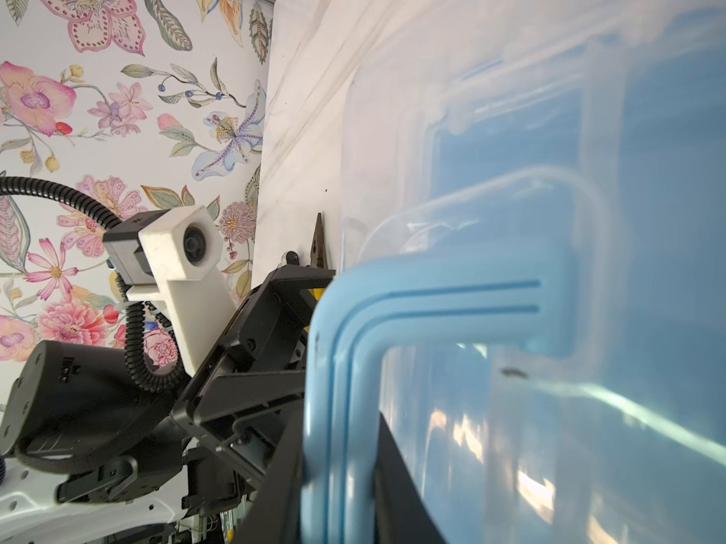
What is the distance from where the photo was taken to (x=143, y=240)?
136 mm

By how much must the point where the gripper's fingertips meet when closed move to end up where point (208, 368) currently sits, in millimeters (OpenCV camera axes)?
(-79, 6, 74)

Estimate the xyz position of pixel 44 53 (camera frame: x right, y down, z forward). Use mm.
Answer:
(-530, -341, 440)

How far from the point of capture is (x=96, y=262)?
0.552 metres

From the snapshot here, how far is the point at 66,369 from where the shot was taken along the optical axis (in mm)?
162

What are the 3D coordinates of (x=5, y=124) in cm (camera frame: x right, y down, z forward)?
(-59.1, -22.7, 43.5)

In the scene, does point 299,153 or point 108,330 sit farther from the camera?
point 108,330

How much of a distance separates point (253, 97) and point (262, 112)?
0.109 ft

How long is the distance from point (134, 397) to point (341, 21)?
0.419 m

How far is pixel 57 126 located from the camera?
472mm

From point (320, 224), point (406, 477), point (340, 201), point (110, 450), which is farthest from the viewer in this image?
point (320, 224)

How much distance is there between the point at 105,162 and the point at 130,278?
0.557 metres

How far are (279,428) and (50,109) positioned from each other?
674 millimetres

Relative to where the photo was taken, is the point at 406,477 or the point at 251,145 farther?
the point at 251,145

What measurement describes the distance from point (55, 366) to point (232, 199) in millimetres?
565

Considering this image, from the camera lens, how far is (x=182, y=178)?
0.602m

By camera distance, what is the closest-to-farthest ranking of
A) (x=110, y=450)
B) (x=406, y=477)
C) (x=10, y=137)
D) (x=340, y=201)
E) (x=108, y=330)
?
(x=406, y=477) → (x=110, y=450) → (x=340, y=201) → (x=10, y=137) → (x=108, y=330)

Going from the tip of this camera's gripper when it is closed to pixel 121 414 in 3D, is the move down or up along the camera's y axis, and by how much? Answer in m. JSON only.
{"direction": "down", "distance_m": 0.035}

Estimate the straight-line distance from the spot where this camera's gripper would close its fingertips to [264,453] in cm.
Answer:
7.8

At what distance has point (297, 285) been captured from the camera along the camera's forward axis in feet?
0.689

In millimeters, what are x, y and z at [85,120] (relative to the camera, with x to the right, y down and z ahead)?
(-501, -256, 491)

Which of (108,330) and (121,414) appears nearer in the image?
(121,414)

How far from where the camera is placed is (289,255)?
1.454 feet

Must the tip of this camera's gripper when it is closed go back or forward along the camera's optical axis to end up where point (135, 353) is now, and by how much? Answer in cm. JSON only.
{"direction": "forward", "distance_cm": 7.9}

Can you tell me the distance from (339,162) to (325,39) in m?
0.169

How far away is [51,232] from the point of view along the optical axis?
502mm

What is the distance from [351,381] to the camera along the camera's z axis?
0.073 m
